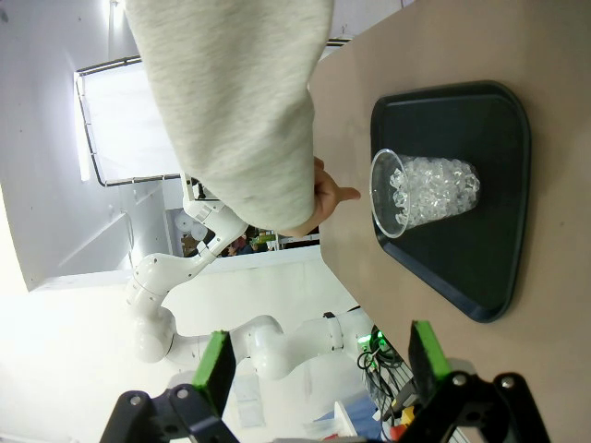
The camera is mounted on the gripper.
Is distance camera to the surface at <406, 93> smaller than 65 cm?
Yes
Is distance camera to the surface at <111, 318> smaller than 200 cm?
Yes
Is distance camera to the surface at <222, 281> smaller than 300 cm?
Yes
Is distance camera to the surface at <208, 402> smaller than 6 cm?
No
